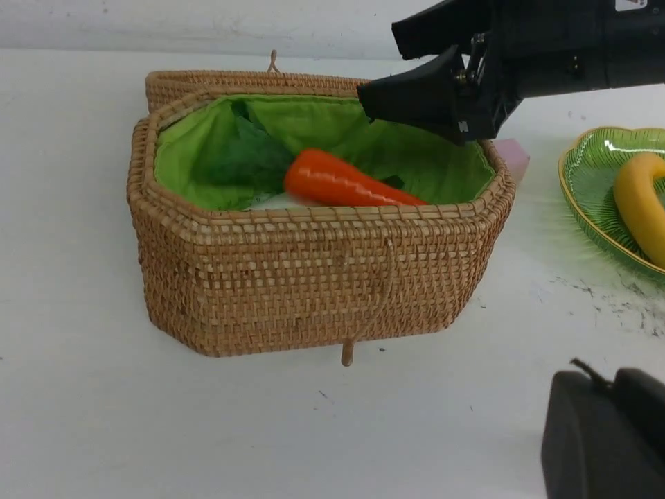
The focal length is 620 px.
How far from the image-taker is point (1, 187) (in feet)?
1.837

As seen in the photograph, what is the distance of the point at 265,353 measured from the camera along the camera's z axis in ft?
1.538

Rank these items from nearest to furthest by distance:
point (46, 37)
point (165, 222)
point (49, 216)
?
1. point (165, 222)
2. point (49, 216)
3. point (46, 37)

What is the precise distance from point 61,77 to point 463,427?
0.566 meters

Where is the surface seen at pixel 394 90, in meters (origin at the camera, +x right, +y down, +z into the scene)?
(0.039, -0.099, 0.388)

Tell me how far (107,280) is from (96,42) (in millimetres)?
375

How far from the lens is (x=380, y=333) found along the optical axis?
46.0 centimetres

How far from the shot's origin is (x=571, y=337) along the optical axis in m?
0.529

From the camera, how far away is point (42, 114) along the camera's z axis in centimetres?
65.0

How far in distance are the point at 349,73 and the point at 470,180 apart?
362 millimetres

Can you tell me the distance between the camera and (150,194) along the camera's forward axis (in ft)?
1.294

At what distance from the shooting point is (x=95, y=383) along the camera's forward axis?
0.431 metres

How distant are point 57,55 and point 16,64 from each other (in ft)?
0.154

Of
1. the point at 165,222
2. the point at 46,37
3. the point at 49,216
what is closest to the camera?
the point at 165,222

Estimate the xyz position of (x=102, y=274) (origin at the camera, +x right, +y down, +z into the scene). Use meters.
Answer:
(-0.181, 0.020, 0.503)

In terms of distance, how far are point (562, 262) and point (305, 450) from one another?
0.324m

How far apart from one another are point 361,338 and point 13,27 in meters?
0.555

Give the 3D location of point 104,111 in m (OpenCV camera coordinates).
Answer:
(-0.238, -0.145, 0.671)

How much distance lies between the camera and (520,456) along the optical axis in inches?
17.25

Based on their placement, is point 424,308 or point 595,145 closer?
point 424,308

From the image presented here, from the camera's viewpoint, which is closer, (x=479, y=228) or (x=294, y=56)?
(x=479, y=228)

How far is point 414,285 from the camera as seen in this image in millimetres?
428

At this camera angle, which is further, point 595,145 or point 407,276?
point 595,145
